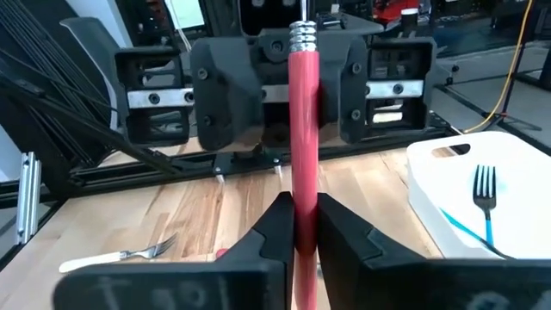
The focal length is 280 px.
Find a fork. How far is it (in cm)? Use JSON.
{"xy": [156, 250], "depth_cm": 38.9}
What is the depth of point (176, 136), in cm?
16.9
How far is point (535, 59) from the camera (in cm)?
277.0
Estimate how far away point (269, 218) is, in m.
0.080
